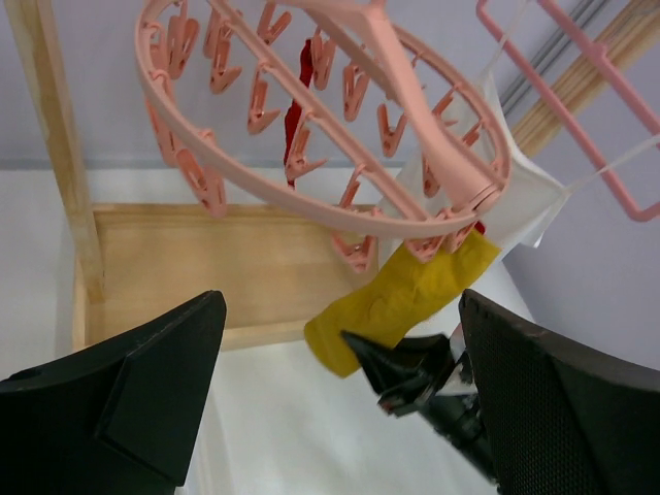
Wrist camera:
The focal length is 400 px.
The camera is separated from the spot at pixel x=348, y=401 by 631 mm.
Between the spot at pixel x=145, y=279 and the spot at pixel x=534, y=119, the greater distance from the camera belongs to the spot at pixel x=145, y=279.
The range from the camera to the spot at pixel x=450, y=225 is 299 mm.
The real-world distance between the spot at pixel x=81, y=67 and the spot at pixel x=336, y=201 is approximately 486 mm.
